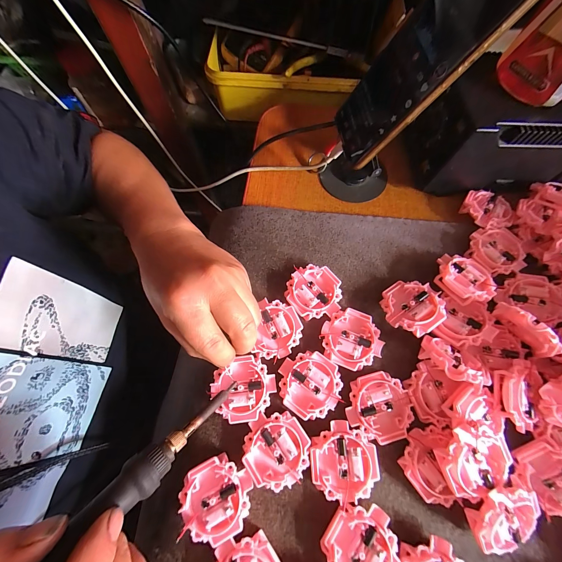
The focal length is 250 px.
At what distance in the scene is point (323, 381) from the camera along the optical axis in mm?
220

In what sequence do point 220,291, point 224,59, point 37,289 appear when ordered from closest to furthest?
point 220,291
point 37,289
point 224,59

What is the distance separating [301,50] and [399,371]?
44.6cm

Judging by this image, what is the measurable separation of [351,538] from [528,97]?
0.400 meters

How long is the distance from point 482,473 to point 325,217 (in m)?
0.258

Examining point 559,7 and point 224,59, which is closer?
point 559,7

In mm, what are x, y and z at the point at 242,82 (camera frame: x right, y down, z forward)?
(-56, -282, 362)

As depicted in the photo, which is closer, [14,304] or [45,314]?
[14,304]

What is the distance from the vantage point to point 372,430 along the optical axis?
0.208 m

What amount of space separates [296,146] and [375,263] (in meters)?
0.186

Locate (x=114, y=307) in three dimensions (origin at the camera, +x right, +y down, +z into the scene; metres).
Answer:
(-0.186, 0.029, 0.285)

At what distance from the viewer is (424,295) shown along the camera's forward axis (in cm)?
23.8

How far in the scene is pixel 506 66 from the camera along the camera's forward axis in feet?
0.761

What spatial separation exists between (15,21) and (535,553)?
108.2 cm

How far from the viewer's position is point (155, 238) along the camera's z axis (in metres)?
0.216

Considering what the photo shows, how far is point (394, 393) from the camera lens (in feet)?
0.712

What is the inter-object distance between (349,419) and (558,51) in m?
0.342

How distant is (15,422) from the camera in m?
0.196

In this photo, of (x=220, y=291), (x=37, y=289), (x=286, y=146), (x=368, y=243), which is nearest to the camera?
(x=220, y=291)

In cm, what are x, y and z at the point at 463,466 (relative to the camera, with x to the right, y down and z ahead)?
(13.2, 13.4, 18.4)

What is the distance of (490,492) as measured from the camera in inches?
7.18

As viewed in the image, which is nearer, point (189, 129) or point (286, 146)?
point (286, 146)

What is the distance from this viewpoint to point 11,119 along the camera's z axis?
21.5 cm
